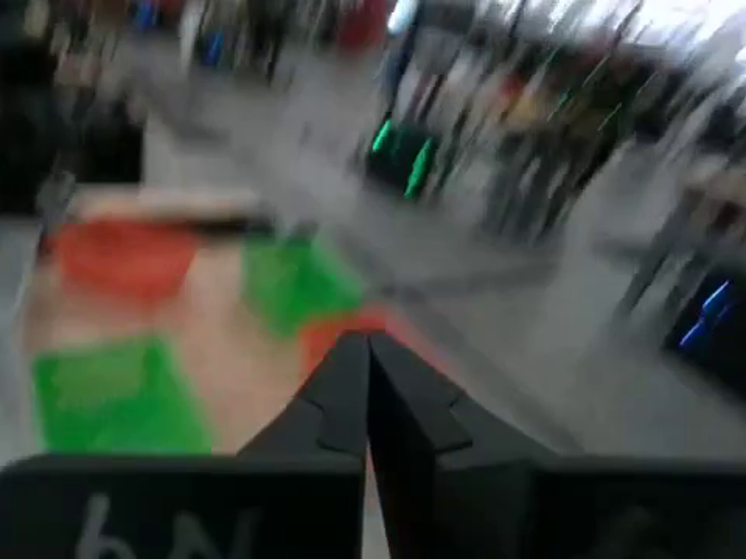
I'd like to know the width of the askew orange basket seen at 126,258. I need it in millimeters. 168
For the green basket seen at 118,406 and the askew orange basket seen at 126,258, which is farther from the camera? askew orange basket
